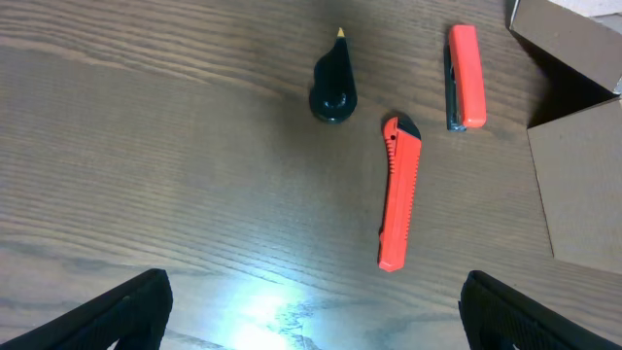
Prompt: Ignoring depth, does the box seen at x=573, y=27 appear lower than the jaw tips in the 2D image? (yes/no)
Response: no

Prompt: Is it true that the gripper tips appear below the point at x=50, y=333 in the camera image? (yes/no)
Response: no

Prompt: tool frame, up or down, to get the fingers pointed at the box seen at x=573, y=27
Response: up

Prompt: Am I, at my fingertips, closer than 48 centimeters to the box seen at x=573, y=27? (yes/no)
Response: yes

